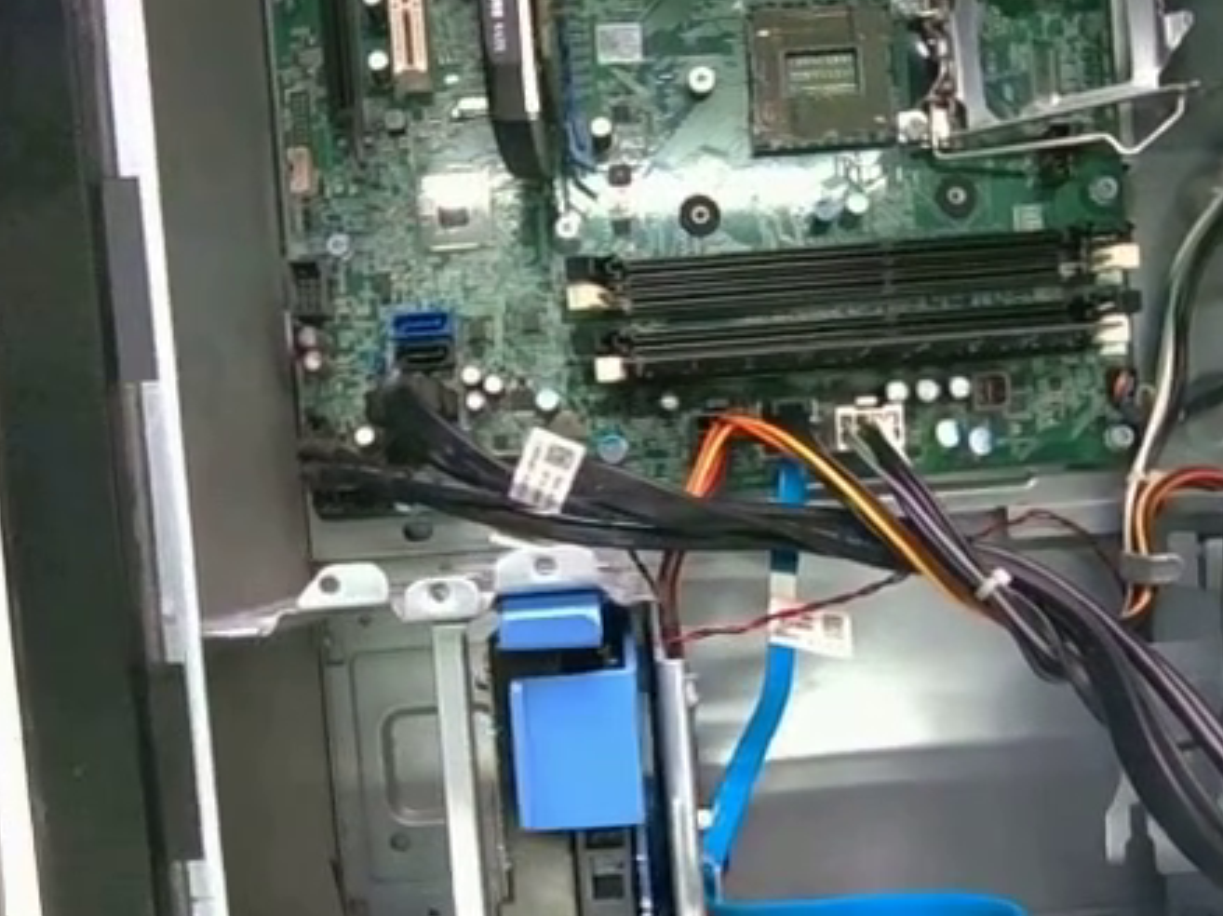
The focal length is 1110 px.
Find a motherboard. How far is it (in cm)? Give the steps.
Pixel: (626, 180)
Edges: (283, 184), (1126, 184)
Apparent size = 1126 - 283 = 843 px
Real size ≈ 24.6 cm
Depth = focal length · real size / apparent size = 1110 · 24.6 / 843 = 32.4 cm
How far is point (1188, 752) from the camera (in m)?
0.255
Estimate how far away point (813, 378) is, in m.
0.321
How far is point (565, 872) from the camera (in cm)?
19.3
